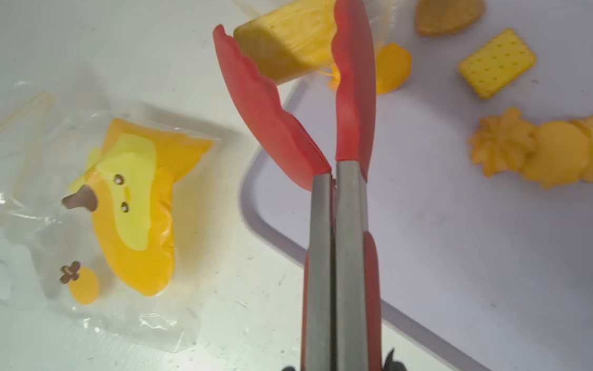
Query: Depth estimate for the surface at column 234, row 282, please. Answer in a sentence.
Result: The surface at column 234, row 282 is at a depth of 26.7 cm.
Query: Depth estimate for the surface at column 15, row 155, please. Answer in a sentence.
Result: The surface at column 15, row 155 is at a depth of 32.5 cm.
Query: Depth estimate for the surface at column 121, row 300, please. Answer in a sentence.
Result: The surface at column 121, row 300 is at a depth of 27.9 cm.
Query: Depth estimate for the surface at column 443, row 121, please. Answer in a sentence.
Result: The surface at column 443, row 121 is at a depth of 26.1 cm.
